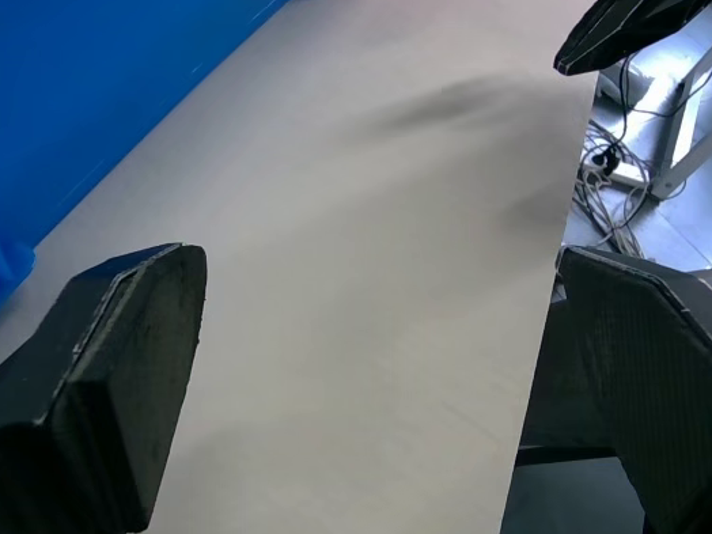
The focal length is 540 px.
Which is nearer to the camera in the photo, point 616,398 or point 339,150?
point 616,398

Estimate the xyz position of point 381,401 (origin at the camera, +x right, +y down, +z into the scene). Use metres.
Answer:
(0.008, 0.045, 0.176)

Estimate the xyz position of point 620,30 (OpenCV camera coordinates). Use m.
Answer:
(0.104, -0.093, 0.212)

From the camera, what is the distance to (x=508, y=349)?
0.202 m

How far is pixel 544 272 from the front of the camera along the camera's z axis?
0.234 metres

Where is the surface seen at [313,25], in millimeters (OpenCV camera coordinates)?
(-23, -129, 289)

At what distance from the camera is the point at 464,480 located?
166 millimetres

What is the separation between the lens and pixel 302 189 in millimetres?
229

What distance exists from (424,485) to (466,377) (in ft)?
0.145

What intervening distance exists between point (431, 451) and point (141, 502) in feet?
0.390

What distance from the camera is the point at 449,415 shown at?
0.179 meters

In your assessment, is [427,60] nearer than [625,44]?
No

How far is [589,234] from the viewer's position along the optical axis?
1.191 meters

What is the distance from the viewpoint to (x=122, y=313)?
6.5cm

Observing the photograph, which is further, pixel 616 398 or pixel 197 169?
pixel 197 169

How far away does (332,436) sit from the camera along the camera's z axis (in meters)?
0.163

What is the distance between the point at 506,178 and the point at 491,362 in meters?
0.106

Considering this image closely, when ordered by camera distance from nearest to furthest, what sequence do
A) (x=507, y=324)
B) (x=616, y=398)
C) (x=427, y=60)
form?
(x=616, y=398) < (x=507, y=324) < (x=427, y=60)

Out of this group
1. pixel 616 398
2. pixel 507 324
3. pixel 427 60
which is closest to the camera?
pixel 616 398

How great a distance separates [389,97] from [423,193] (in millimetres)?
61

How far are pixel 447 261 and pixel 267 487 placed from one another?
0.119 metres

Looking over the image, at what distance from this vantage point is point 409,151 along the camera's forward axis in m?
0.258

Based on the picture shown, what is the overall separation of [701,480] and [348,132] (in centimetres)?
21.6
